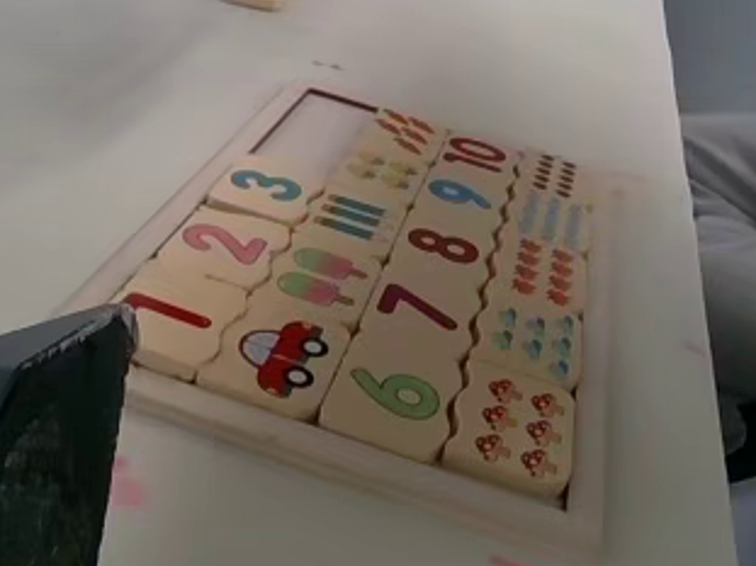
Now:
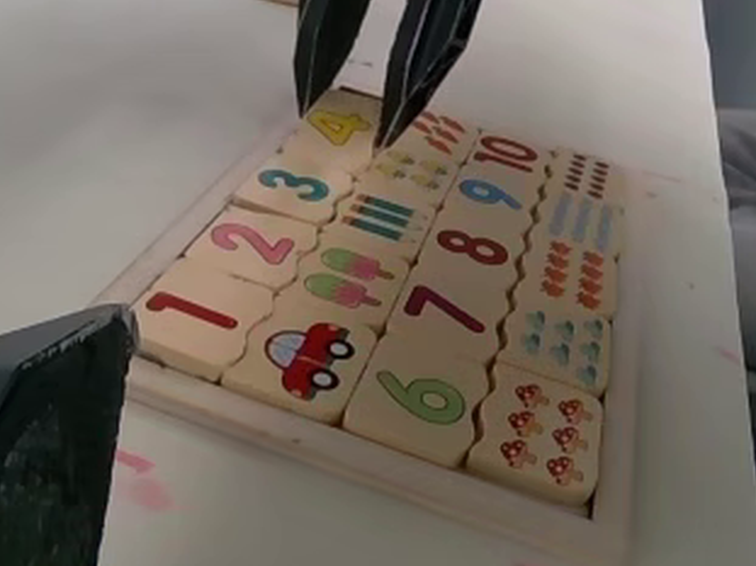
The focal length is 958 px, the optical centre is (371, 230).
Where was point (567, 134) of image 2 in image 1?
[533, 134]
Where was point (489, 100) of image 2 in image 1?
[456, 104]
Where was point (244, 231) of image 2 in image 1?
[216, 232]
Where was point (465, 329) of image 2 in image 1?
[438, 326]
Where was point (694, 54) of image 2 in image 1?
[656, 57]
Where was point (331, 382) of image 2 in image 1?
[306, 380]
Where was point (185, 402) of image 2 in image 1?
[160, 401]
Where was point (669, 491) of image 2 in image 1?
[641, 483]
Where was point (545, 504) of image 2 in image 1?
[520, 496]
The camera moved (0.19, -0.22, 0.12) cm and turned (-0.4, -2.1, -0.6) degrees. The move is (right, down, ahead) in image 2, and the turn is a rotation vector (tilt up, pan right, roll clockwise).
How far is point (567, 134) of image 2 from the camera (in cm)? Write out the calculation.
Same point in image 1: (533, 134)
Lens distortion: small
Without the rotation = (533, 134) rotated by (0.4, 2.1, 0.6) degrees = (571, 128)
Shift in y = 128 - 134 = -6 px, too small to triangulate
Depth ≈ 38.2 cm
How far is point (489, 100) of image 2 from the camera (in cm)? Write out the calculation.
Same point in image 1: (456, 104)
Lens distortion: small
Without the rotation = (456, 104) rotated by (0.4, 2.1, 0.6) degrees = (493, 98)
Shift in x = 493 - 489 = 4 px, too small to triangulate
Depth ≈ 39.3 cm
